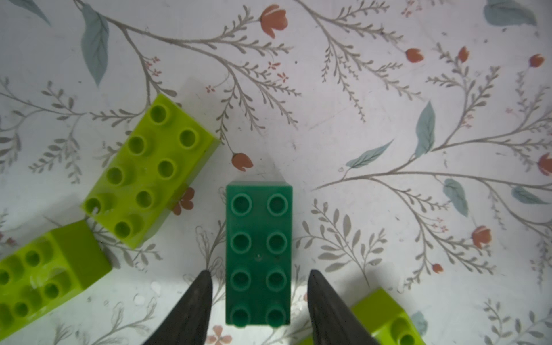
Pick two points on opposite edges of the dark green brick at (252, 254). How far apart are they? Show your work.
Actual size ~ 3.0 cm
Edges: (226, 254), (291, 255)
Apparent size = sqrt((291 - 226)**2 + (255 - 254)**2) = 65 px
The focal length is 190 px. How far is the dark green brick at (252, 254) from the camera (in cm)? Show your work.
Distance from the camera = focal length * actual size / apparent size = 190 * 3.0 / 65 = 8.8 cm
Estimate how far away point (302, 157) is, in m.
0.103
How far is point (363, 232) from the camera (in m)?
0.104
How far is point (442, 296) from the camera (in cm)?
10.5
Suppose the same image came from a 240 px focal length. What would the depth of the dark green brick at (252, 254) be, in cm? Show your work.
Distance from the camera = focal length * actual size / apparent size = 240 * 3.0 / 65 = 11.1 cm
